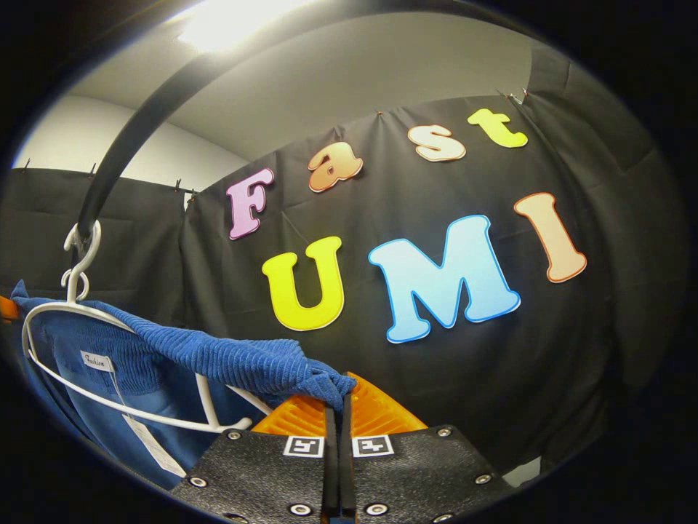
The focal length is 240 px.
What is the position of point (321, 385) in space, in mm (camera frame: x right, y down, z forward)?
(-14, 73, 106)

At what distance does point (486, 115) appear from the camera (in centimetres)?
61.7

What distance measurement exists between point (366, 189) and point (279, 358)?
0.69 meters

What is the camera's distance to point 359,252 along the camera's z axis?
66.7 cm

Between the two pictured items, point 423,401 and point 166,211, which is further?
point 166,211

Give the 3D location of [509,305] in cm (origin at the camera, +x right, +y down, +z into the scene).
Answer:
(41.3, 12.2, 48.5)

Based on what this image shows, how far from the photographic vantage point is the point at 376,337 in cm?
58.2

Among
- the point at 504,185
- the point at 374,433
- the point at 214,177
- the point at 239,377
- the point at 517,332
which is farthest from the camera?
the point at 214,177

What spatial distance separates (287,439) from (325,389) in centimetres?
4.5

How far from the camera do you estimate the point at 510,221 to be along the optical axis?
53.7cm

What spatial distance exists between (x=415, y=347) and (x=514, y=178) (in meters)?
0.65

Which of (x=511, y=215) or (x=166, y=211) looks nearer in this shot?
(x=511, y=215)

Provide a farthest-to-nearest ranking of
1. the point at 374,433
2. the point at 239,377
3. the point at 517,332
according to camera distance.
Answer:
1. the point at 517,332
2. the point at 239,377
3. the point at 374,433

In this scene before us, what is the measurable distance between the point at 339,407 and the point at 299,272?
2.109 feet

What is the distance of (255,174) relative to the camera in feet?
2.95

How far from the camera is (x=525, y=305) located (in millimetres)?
471

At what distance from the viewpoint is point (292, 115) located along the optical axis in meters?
1.97

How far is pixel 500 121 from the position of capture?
0.59 meters

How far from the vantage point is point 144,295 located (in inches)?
30.90

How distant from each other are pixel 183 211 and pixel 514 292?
162.3cm

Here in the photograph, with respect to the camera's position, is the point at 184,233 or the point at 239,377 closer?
the point at 239,377

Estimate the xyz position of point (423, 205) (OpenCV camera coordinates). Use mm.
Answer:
(217, -185, 635)

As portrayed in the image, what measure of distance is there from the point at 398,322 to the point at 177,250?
1.17 meters
